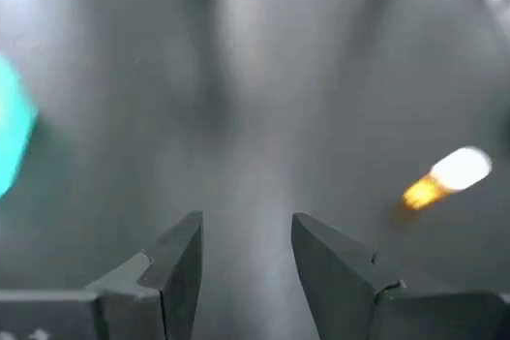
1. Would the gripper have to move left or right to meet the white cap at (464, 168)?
Going by the photo, right.
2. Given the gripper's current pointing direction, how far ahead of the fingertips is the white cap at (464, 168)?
The white cap at (464, 168) is 13.3 cm ahead.
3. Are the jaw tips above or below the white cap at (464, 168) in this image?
The jaw tips appear below the white cap at (464, 168) in the image.
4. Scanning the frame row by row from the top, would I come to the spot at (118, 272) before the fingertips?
No.
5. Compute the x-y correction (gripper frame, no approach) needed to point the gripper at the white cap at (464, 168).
Go 18.0 cm right and 2.6 cm down.
